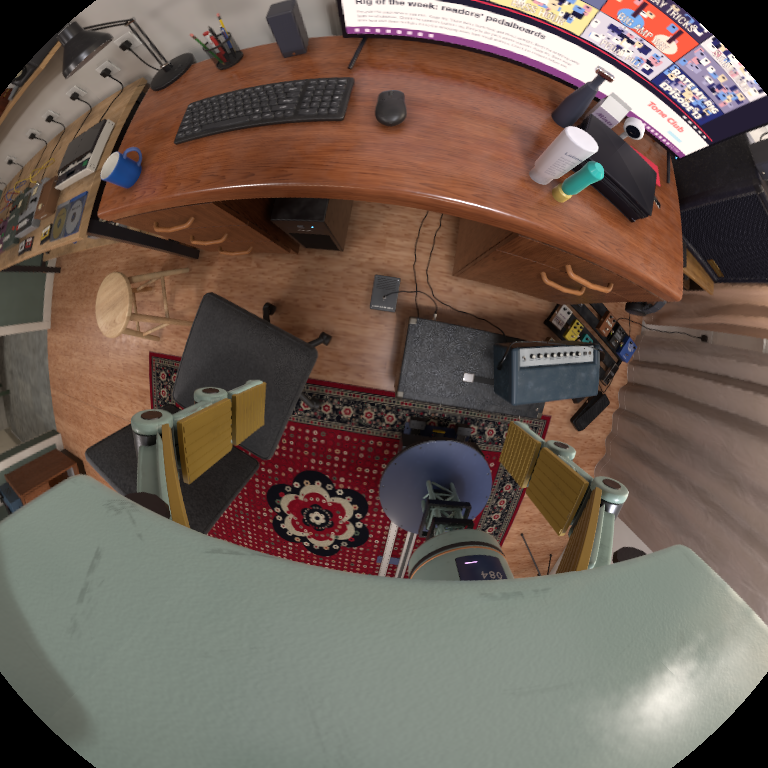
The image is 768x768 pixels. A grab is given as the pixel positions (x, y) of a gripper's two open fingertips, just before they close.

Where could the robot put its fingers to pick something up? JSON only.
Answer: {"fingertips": [[553, 129], [591, 165]]}

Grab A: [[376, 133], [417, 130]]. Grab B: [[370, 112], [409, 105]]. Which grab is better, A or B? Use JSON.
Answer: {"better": "B", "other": "misses"}

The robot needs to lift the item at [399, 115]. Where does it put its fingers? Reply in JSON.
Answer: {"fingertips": [[371, 111], [410, 111]]}

